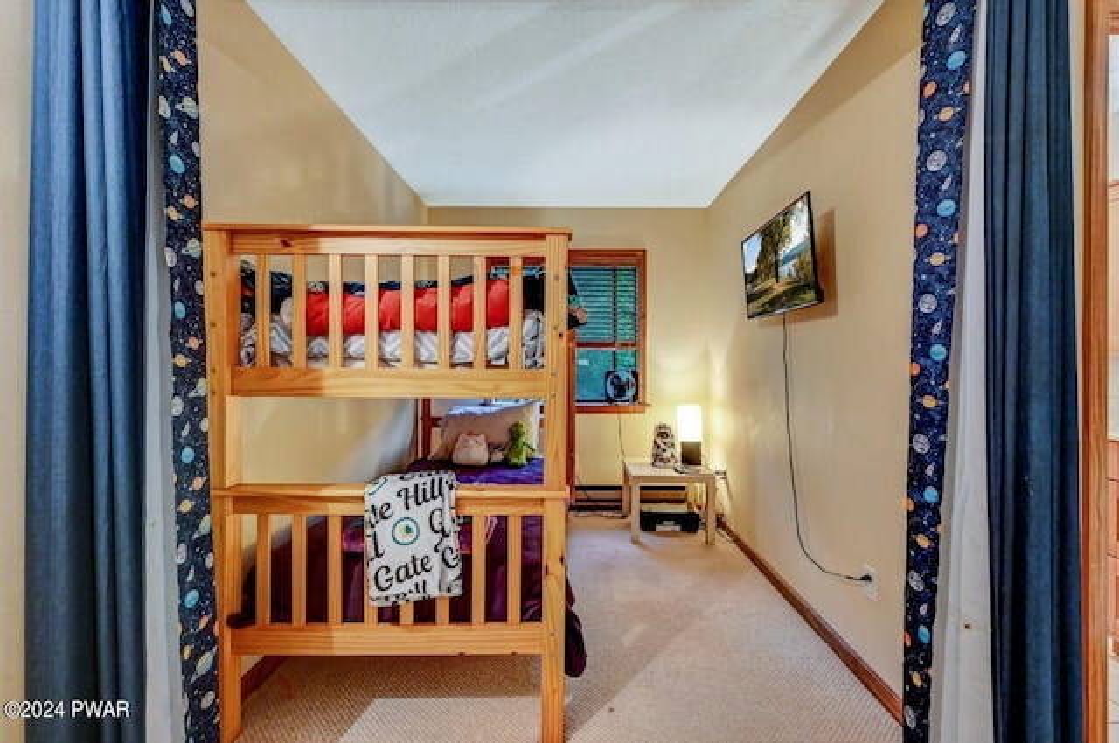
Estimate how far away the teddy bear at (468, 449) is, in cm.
288.5
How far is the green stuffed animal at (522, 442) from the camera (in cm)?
300.0
